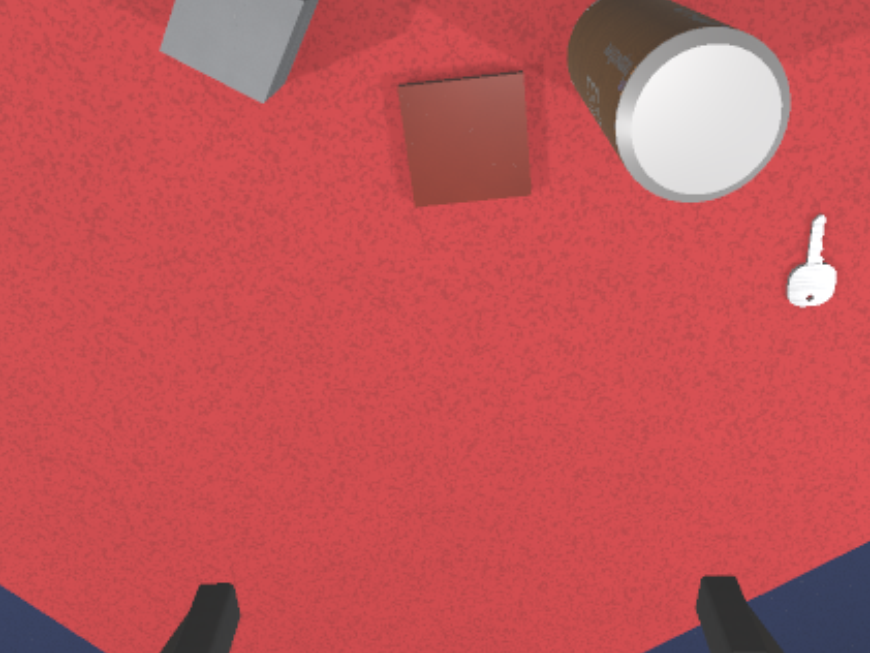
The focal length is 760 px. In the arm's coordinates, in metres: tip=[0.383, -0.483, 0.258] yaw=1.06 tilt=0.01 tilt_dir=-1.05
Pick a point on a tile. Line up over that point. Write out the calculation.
Tile: pixel (465, 139)
Where the gripper would land: (464, 141)
Gap right in the picture ≈ 0.000 m
Gap up in the picture ≈ 0.001 m
Picture right, in the arm's axes = (cos(yaw), sin(yaw)) = (cos(1.06), sin(1.06)) = (0.489, 0.872)
Picture up, in the arm's axes = (-sin(yaw), cos(yaw)) = (-0.872, 0.489)
Move = gap right × picture right + gap up × picture up = 0.000 × (0.489, 0.872) + 0.001 × (-0.872, 0.489) = (-0.001, 0.000) m
New position = tip + move = (0.383, -0.483) + (-0.001, 0.000) = (0.382, -0.483) m
Length of the move = √((-0.001)² + 0.000²) = 0.001 m
Lined up before moving (within 0.02 m)? 0.001 < 0.02, so yes
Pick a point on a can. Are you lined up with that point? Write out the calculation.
Can: pixel (678, 94)
Where the gripper would land: (464, 141)
Gap right in the picture ≈ 0.064 m
Gap up in the picture ≈ 0.046 m
Picture right, in the arm's axes = (cos(yaw), sin(yaw)) = (cos(1.06), sin(1.06)) = (0.489, 0.872)
Picture up, in the arm's axes = (-sin(yaw), cos(yaw)) = (-0.872, 0.489)
Move = gap right × picture right + gap up × picture up = 0.064 × (0.489, 0.872) + 0.046 × (-0.872, 0.489) = (-0.009, 0.078) m
New position = tip + move = (0.383, -0.483) + (-0.009, 0.078) = (0.374, -0.405) m
Length of the move = √((-0.009)² + 0.078²) = 0.079 m
Lined up (within 0.02 m)? 0.079 ≥ 0.02, so no
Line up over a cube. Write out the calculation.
Cube: pixel (238, 17)
Where the gripper would land: (464, 141)
Gap right in the picture ≈ -0.088 m
Gap up in the picture ≈ 0.059 m
Picture right, in the arm's axes = (cos(yaw), sin(yaw)) = (cos(1.06), sin(1.06)) = (0.489, 0.872)
Picture up, in the arm's axes = (-sin(yaw), cos(yaw)) = (-0.872, 0.489)
Move = gap right × picture right + gap up × picture up = -0.088 × (0.489, 0.872) + 0.059 × (-0.872, 0.489) = (-0.094, -0.048) m
New position = tip + move = (0.383, -0.483) + (-0.094, -0.048) = (0.289, -0.531) m
Length of the move = √((-0.094)² + (-0.048)²) = 0.106 m
Lined up before moving (within 0.02 m)? 0.106 ≥ 0.02, so no
